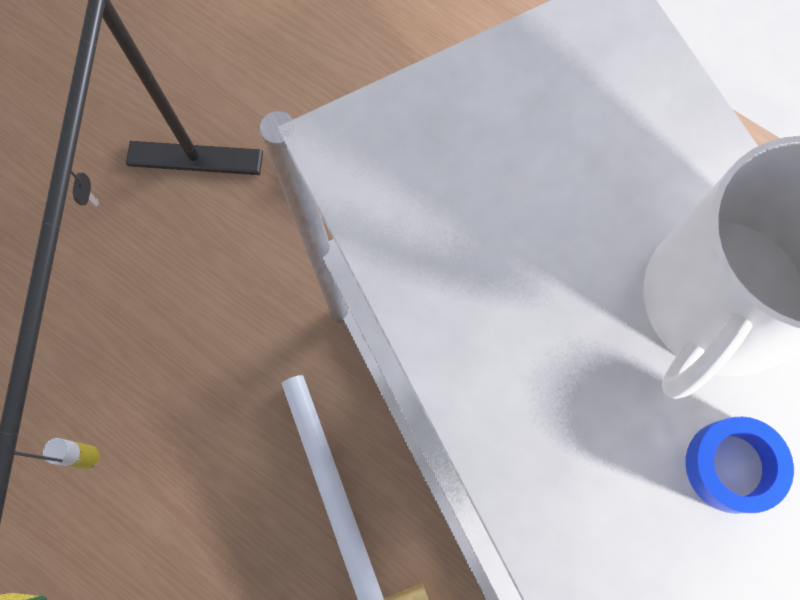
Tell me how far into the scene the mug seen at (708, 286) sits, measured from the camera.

I'd estimate 0.361 m.

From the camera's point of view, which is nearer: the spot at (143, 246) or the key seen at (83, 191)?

Closer: the key seen at (83, 191)

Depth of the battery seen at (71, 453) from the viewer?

It's 0.663 m away.

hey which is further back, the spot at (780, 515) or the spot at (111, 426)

It's the spot at (111, 426).

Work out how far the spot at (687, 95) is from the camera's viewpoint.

Looks like 0.479 m.

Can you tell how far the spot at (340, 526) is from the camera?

About 0.827 m.

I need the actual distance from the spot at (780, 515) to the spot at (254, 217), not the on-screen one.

~0.678 m

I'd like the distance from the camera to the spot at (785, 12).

It's 1.882 m away.

